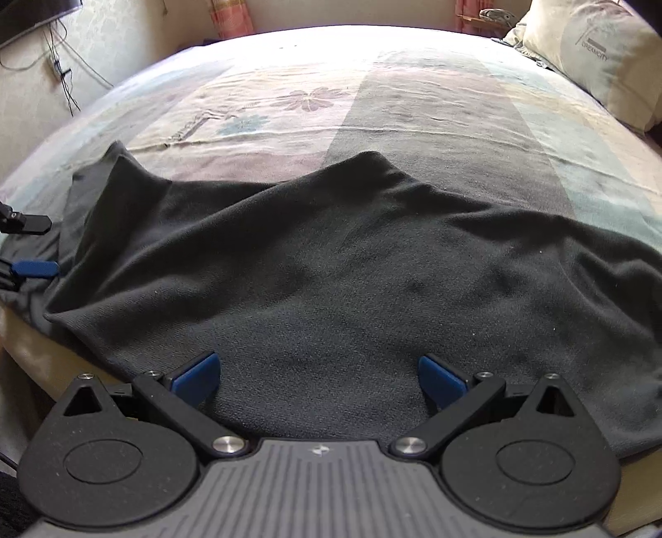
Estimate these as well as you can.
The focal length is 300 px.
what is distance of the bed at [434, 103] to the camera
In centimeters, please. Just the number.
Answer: 33.5
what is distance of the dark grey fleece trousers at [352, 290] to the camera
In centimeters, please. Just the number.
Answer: 17.4
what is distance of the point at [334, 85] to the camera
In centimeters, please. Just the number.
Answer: 40.4
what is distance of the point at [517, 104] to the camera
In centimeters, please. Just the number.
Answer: 33.8
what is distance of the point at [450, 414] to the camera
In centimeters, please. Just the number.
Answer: 6.7
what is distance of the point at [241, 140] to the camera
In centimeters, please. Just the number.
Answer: 32.1
